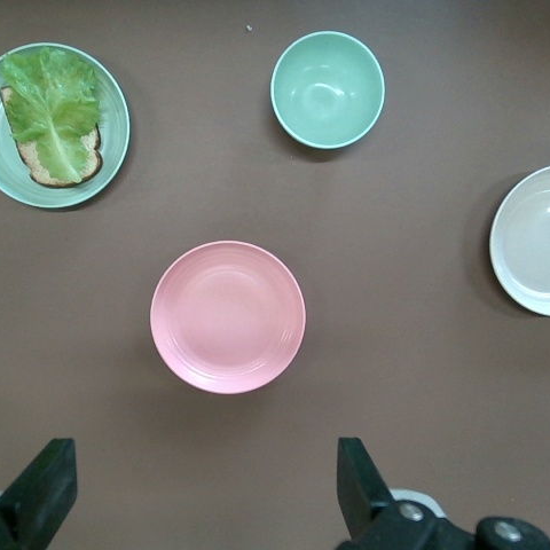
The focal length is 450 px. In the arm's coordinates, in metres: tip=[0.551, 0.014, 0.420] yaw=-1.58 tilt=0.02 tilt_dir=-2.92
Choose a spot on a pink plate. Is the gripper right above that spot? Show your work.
Pink plate: at (227, 317)
Going straight down, the gripper lands at: (227, 291)
Gap right in the picture: about -0.001 m
Gap up in the picture: about -0.036 m
Picture right, in the arm's axes = (cos(yaw), sin(yaw)) = (cos(-1.58), sin(-1.58)) = (-0.009, -1.000)
Picture up, in the arm's axes = (-sin(yaw), cos(yaw)) = (1.000, -0.009)
Move = gap right * picture right + gap up * picture up = -0.001 * (-0.009, -1.000) + (-0.036) * (1.000, -0.009) = (-0.036, 0.001) m
New position = tip + move = (0.551, 0.014) + (-0.036, 0.001) = (0.515, 0.015) m
Distance to move = sqrt((-0.036)^2 + 0.001^2) = 0.036 m
Lined up (within 0.02 m)? 0.036 >= 0.02, so no
